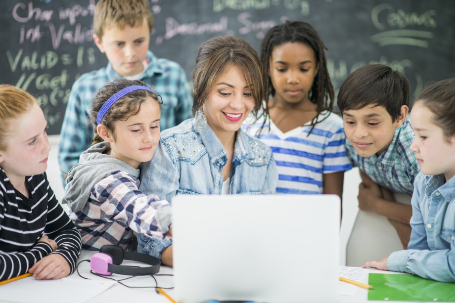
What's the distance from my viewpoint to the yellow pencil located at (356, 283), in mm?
about 1511 millimeters
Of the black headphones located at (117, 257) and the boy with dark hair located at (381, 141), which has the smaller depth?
the black headphones
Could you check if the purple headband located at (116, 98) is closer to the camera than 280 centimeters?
yes
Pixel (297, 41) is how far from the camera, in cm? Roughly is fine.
about 214 centimeters
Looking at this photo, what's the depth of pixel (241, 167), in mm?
about 1900 millimeters
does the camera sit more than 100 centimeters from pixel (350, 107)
yes
